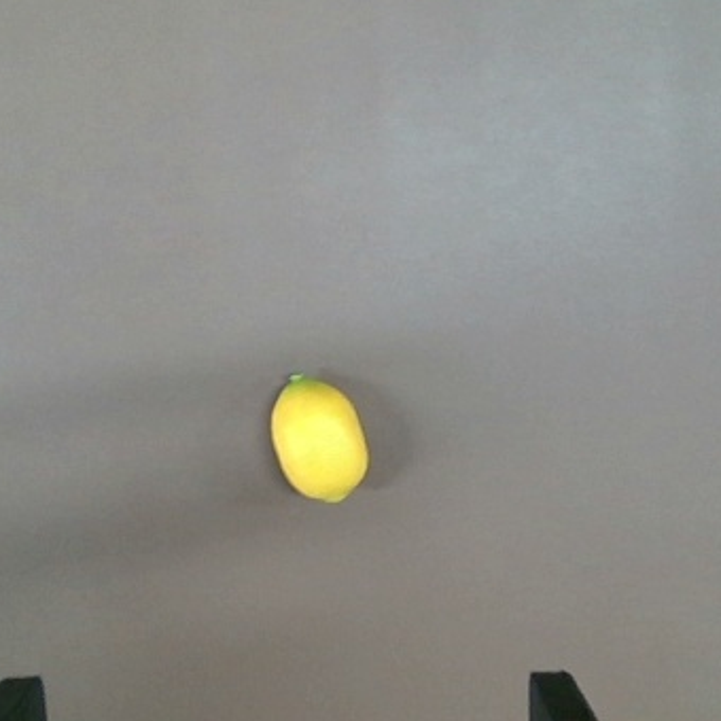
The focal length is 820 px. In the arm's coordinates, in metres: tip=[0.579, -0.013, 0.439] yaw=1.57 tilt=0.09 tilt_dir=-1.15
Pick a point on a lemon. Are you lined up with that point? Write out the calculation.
Lemon: at (319, 431)
Where the gripper would land: (371, 377)
Error right in the image: about -0.033 m
Error up in the image: about -0.028 m
Image right, in the arm's axes = (cos(yaw), sin(yaw)) = (cos(1.57), sin(1.57)) = (0.001, 1.000)
Image up, in the arm's axes = (-sin(yaw), cos(yaw)) = (-1.000, 0.001)
Move = error right * image right + error up * image up = -0.033 * (0.001, 1.000) + (-0.028) * (-1.000, 0.001) = (0.028, -0.033) m
New position = tip + move = (0.579, -0.013) + (0.028, -0.033) = (0.607, -0.046) m
Distance to move = sqrt(0.028^2 + (-0.033)^2) = 0.043 m
Lined up (within 0.02 m)? 0.043 >= 0.02, so no
